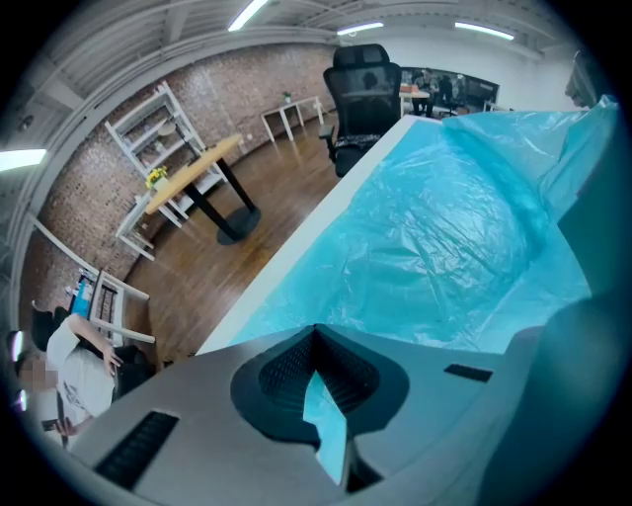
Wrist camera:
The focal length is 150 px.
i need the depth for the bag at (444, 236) 11.8 cm from the camera.
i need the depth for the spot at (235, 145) 84.3 cm from the camera.
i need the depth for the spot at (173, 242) 180.7 cm from the camera.
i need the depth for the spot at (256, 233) 138.2 cm from the camera.
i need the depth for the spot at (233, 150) 266.0 cm from the camera.
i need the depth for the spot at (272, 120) 287.3 cm from the camera.
